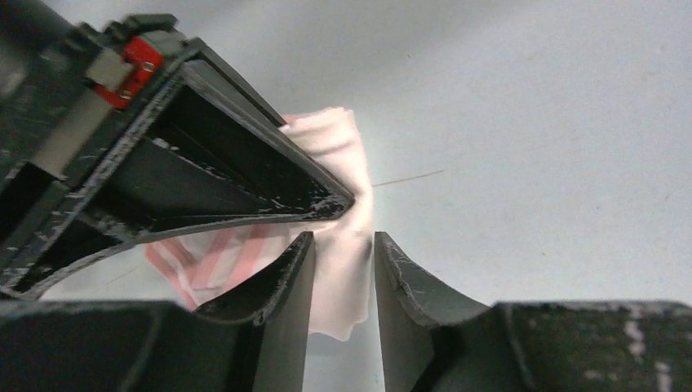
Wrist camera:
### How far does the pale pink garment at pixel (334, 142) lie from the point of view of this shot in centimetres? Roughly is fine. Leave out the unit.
15

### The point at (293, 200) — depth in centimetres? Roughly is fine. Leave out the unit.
14

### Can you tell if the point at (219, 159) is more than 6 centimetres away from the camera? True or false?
true

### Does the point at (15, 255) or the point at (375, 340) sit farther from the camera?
point at (375, 340)

